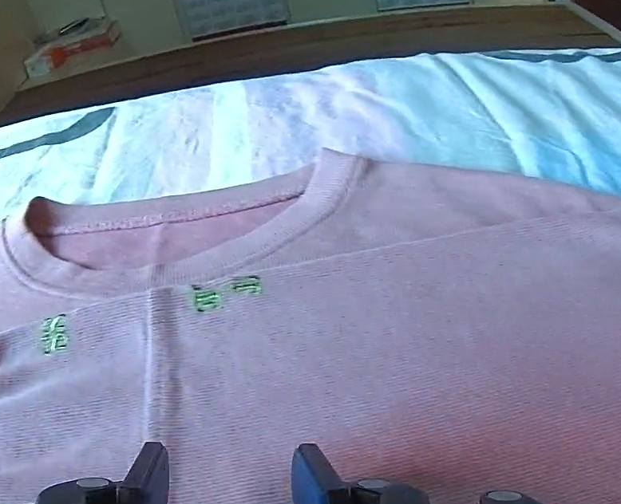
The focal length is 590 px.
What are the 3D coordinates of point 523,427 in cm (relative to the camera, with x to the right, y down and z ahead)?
(7.2, 5.6, 18.4)

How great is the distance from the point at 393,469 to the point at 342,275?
0.319ft

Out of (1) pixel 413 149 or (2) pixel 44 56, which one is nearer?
(1) pixel 413 149

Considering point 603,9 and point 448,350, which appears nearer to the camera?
point 448,350

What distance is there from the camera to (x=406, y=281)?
248 mm

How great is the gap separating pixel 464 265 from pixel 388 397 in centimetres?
7.6

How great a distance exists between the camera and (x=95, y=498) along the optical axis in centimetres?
8.7

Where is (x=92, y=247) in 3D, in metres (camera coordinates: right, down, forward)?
(-0.118, -0.004, 0.311)

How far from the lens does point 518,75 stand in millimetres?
407

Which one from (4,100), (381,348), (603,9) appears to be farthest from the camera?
(603,9)

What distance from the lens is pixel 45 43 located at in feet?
6.679

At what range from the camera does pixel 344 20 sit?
5.965 ft

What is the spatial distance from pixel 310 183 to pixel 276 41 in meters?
1.574

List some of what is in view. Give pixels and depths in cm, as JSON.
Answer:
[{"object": "pink sweater", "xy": [389, 368], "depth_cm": 21.3}]

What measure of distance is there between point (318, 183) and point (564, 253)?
0.431ft

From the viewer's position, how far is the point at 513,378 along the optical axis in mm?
200

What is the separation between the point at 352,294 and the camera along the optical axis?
247 mm

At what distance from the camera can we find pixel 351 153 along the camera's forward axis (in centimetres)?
35.1
